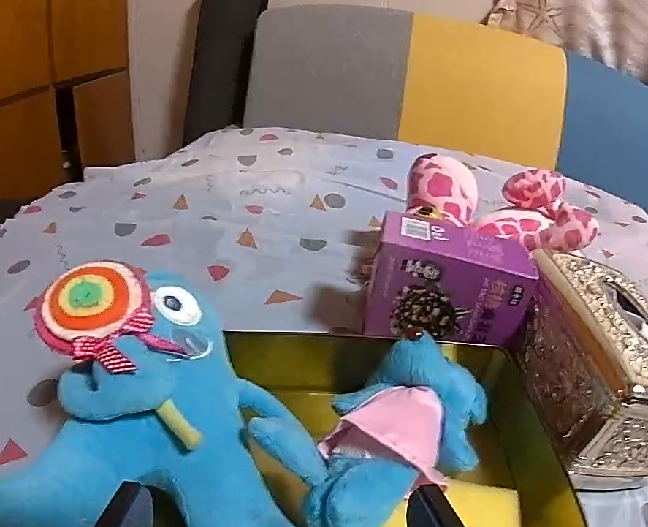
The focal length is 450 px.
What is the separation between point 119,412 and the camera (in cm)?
17.1

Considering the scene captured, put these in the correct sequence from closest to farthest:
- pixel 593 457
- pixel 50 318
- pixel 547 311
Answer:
pixel 50 318 → pixel 593 457 → pixel 547 311

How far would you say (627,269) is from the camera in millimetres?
601

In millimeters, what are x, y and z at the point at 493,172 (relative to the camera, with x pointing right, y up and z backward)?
(328, 189, -827)

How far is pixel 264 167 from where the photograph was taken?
0.714m

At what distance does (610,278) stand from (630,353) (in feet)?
0.369

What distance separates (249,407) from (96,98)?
1287 mm

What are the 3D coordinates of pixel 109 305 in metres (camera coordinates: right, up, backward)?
(-0.105, -0.017, -0.203)

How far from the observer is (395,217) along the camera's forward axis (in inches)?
13.76

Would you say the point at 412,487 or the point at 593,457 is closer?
the point at 412,487

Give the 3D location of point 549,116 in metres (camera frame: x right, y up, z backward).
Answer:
(0.533, 0.376, -0.940)

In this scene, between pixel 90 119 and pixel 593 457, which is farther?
pixel 90 119

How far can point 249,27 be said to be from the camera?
1.103 meters

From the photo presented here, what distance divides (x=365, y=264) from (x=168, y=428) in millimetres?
334

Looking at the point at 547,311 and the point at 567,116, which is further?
the point at 567,116

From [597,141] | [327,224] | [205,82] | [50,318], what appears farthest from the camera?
[205,82]

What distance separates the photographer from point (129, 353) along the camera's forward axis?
7.36 inches

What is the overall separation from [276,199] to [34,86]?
0.820 meters

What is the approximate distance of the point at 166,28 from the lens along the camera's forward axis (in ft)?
4.175

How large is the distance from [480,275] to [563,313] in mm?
67

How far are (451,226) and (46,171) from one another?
109.8cm

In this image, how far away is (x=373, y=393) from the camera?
254mm

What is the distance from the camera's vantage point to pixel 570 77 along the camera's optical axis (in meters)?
0.917
